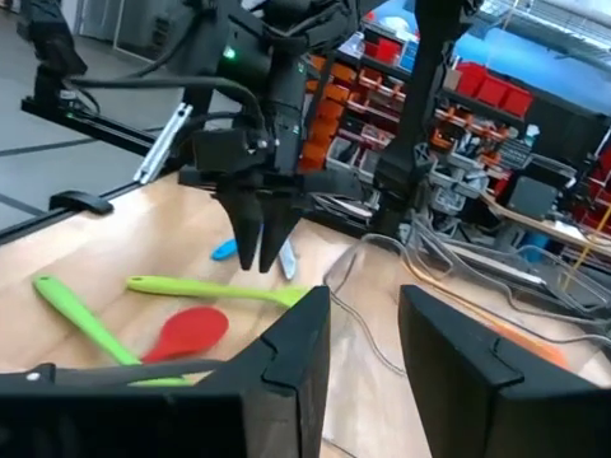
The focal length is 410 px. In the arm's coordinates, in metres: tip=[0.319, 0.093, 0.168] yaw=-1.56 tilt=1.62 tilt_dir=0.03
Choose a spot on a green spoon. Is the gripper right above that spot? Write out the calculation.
Green spoon: pixel (158, 285)
Going straight down, the gripper lands: below the image
Error right in the image ≈ -0.118 m
Error up in the image ≈ 0.233 m
Image right, in the arm's axes = (cos(yaw), sin(yaw)) = (cos(-1.56), sin(-1.56)) = (0.011, -1.000)
Image up, in the arm's axes = (-sin(yaw), cos(yaw)) = (1.000, 0.011)
Move = error right * image right + error up * image up = -0.118 * (0.011, -1.000) + 0.233 * (1.000, 0.011) = (0.232, 0.121) m
Goal = tip + move = (0.319, 0.093) + (0.232, 0.121) = (0.551, 0.214) m
Distance to move = sqrt(0.232^2 + 0.121^2) = 0.262 m
Lined up (within 0.02 m)? 0.262 >= 0.02, so no
